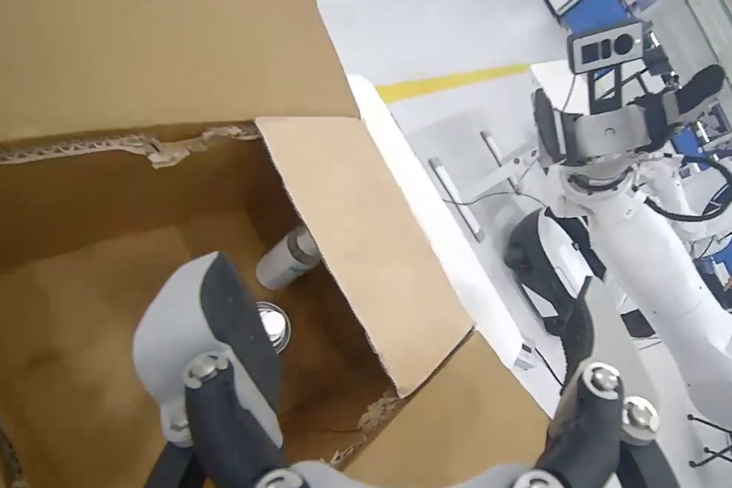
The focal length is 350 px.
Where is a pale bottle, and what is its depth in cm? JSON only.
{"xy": [285, 257], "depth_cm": 33.8}
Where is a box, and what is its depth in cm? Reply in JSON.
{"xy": [115, 57], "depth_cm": 19.2}
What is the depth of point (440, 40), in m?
2.550
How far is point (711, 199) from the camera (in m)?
1.401
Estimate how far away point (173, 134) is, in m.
0.221
